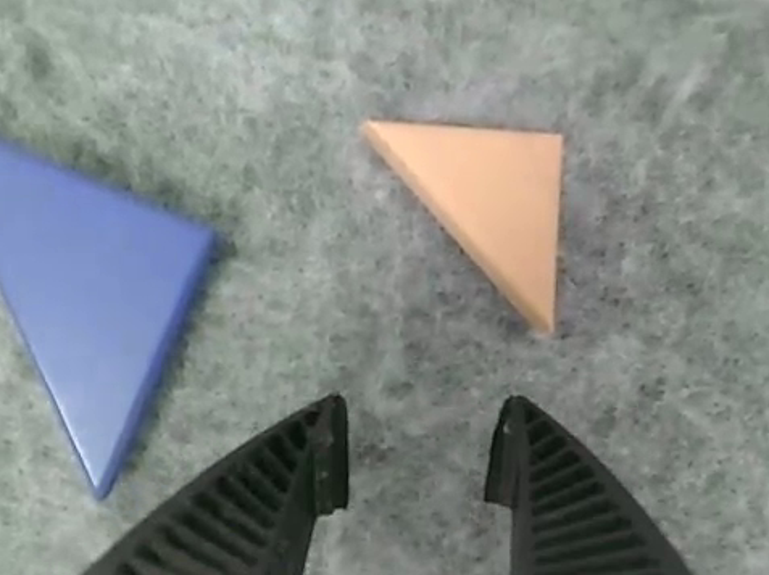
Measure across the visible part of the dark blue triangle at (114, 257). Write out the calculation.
Actual span ≈ 3.1 cm
Endpoints: (8, 307), (194, 221)
Apparent span = √((194 - 8)² + (307 - 221)²) = 205 px
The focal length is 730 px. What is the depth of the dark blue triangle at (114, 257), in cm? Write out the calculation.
Depth = focal length · actual span / apparent span = 730 · 3.1 / 205 = 11.0 cm
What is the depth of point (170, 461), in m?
0.127
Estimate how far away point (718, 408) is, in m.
0.139
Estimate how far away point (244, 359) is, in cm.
12.7
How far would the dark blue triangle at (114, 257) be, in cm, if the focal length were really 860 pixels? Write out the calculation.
Depth = focal length · actual span / apparent span = 860 · 3.1 / 205 = 13.0 cm
